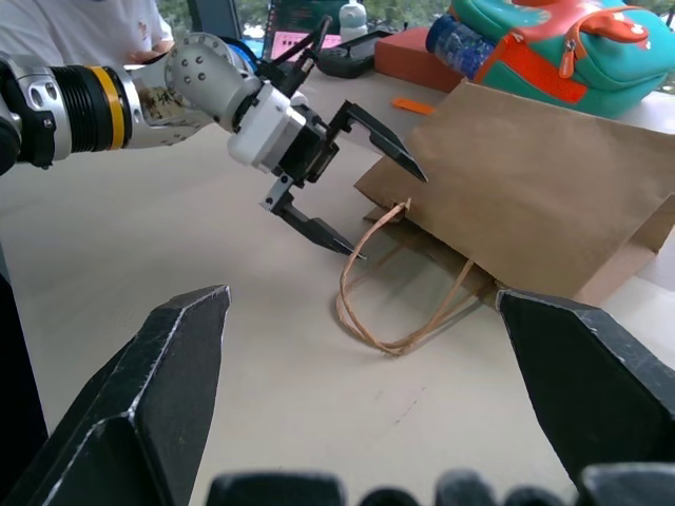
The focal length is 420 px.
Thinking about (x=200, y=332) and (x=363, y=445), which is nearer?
(x=200, y=332)

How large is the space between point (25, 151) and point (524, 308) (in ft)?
0.978

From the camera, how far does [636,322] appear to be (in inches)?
10.96

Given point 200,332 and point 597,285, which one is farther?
point 597,285

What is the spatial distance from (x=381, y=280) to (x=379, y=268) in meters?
0.015

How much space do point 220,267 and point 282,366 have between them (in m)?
0.118

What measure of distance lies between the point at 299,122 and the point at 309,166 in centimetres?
3.0

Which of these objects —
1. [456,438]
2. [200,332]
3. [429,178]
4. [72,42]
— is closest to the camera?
[200,332]

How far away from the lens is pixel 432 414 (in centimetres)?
24.6

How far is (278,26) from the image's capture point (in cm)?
100.5

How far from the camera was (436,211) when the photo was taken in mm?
315

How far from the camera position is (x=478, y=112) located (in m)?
0.336

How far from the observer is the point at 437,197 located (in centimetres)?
31.8

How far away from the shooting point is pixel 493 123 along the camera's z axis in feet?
1.065

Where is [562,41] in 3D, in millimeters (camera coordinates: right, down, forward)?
(236, -217, 414)

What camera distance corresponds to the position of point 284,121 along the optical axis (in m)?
0.272

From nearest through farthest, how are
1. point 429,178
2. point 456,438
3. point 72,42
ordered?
point 456,438 → point 429,178 → point 72,42

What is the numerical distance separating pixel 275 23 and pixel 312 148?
2.872 ft

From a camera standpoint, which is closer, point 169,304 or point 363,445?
point 169,304

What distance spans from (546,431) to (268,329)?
0.239 metres

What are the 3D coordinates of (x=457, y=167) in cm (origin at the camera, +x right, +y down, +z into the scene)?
(9.8, -6.8, 32.0)

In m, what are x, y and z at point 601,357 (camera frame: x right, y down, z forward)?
(0.045, 0.017, 0.068)

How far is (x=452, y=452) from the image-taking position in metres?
0.228
